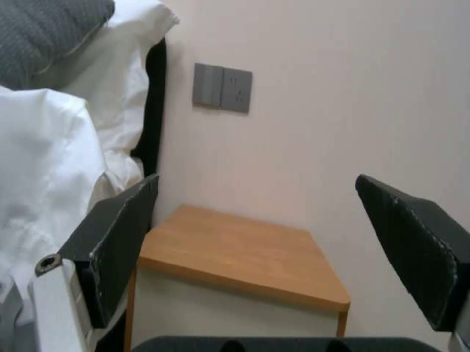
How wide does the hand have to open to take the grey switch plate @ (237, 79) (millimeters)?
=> Something like 84 mm.
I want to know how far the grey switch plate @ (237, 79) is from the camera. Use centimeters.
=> Estimated at 71.3 cm.
